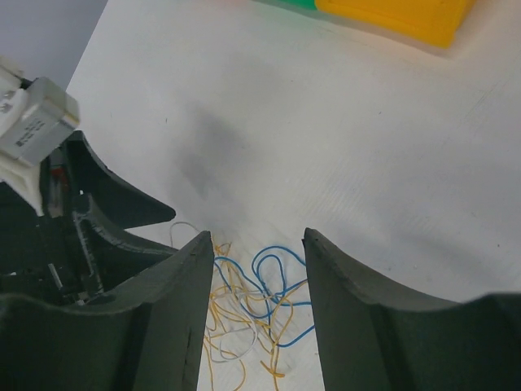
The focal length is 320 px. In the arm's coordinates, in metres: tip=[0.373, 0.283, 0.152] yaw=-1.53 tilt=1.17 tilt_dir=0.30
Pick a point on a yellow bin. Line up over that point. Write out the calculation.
Yellow bin: at (431, 20)
Going straight down, the gripper lands at: (347, 250)
Error right in the picture ≈ 0.082 m
Error up in the picture ≈ 0.151 m
Picture right, in the arm's axes = (cos(yaw), sin(yaw)) = (cos(-1.53), sin(-1.53)) = (0.041, -0.999)
Picture up, in the arm's axes = (-sin(yaw), cos(yaw)) = (0.999, 0.041)
Move = error right · picture right + error up · picture up = 0.082 · (0.041, -0.999) + 0.151 · (0.999, 0.041) = (0.154, -0.076) m
New position = tip + move = (0.373, 0.283) + (0.154, -0.076) = (0.527, 0.207) m
Length of the move = √(0.154² + (-0.076)²) = 0.172 m
Lined up to begin with (within 0.02 m)? 0.172 ≥ 0.02, so no
